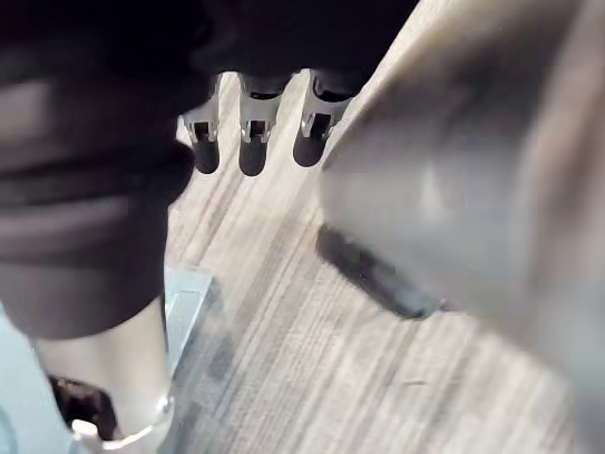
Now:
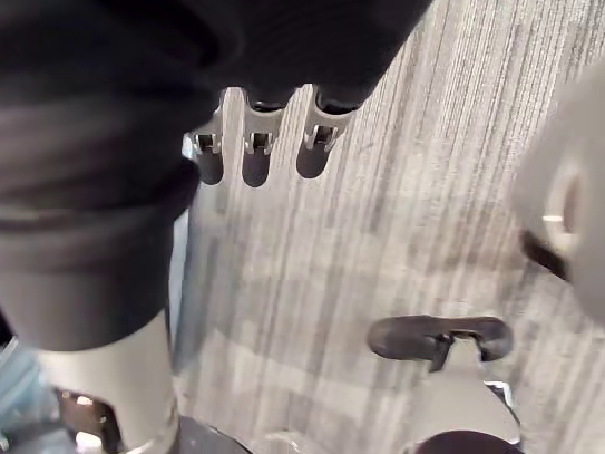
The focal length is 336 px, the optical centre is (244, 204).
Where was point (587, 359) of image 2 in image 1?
out of view
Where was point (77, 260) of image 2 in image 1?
on the gripper
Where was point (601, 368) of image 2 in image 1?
out of view
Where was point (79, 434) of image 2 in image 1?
on the gripper
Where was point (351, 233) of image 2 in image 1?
out of view
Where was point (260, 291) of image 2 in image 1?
out of view
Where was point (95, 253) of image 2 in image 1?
on the gripper
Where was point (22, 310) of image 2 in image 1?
on the gripper
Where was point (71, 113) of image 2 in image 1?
on the gripper
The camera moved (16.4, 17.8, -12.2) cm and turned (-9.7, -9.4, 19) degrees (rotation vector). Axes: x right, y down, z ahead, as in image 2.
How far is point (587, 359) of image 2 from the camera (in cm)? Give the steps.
Match in image 1: out of view, so can't triangulate
Estimated depth ≈ 41.9 cm
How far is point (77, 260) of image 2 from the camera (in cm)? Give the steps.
Match in image 1: it moves with the camera, so can't triangulate
Estimated depth ≈ 5.5 cm
